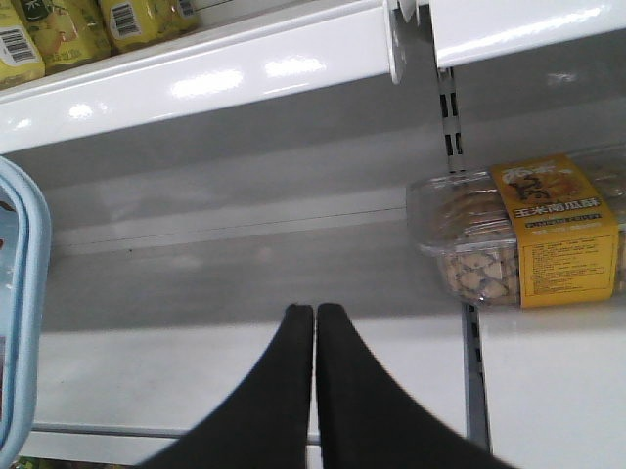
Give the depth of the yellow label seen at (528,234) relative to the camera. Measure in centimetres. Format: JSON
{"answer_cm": 39}

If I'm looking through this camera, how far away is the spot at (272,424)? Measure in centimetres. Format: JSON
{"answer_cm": 7}

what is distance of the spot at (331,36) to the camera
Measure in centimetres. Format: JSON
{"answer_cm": 22}

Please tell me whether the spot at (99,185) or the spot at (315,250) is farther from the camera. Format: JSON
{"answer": "spot at (99,185)"}

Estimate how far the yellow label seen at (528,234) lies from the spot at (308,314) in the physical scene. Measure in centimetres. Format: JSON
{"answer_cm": 33}

